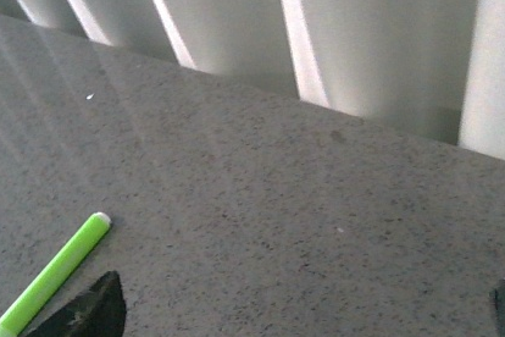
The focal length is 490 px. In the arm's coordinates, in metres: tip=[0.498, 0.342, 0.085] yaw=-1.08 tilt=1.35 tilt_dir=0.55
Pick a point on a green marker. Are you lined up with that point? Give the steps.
Green marker: at (32, 300)
Where the gripper would land, going straight down: below the image
Error right in the image ≈ -0.206 m
Error up in the image ≈ 0.123 m
Image right, in the arm's axes = (cos(yaw), sin(yaw)) = (cos(-1.08), sin(-1.08)) = (0.471, -0.882)
Image up, in the arm's axes = (-sin(yaw), cos(yaw)) = (0.882, 0.471)
Move = error right * image right + error up * image up = -0.206 * (0.471, -0.882) + 0.123 * (0.882, 0.471) = (0.011, 0.240) m
Target = tip + move = (0.498, 0.342) + (0.011, 0.240) = (0.509, 0.582) m
Length of the move = sqrt(0.011^2 + 0.240^2) = 0.240 m
Lined up (within 0.02 m)? 0.240 >= 0.02, so no
